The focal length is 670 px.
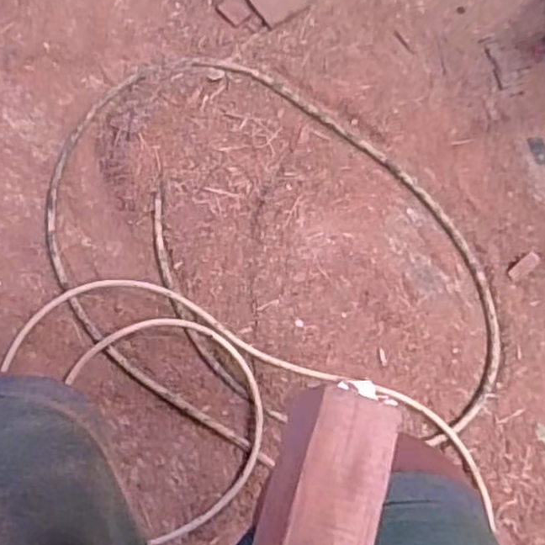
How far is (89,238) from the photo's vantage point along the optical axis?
69.2cm

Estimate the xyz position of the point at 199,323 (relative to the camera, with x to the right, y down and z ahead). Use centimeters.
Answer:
(-7.5, 5.1, 67.5)

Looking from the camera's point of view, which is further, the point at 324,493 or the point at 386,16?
the point at 386,16

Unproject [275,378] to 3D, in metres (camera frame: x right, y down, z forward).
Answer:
(0.001, 0.104, 0.668)

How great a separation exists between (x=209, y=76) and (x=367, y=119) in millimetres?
184

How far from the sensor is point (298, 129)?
2.482ft

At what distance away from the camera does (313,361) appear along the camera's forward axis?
27.22 inches

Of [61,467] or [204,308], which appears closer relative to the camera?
[61,467]

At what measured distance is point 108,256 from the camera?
0.688 meters

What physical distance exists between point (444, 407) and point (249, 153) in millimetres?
329

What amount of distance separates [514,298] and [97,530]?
532 mm

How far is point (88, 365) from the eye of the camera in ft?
2.126

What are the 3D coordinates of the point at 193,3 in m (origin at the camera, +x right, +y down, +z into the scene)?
(-0.096, -0.320, 0.790)

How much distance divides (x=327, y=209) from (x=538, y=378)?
27.1 centimetres

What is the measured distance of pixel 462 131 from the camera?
0.783 metres

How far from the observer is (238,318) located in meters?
0.686

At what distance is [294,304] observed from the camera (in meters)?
0.700

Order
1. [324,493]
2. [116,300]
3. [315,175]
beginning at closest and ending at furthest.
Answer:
[324,493] → [116,300] → [315,175]

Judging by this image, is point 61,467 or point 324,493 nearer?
point 324,493

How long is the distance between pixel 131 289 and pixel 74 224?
96 mm

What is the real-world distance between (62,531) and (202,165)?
18.52 inches

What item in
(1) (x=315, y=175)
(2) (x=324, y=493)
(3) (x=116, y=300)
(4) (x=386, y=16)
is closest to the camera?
(2) (x=324, y=493)

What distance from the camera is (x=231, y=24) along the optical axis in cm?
78.3
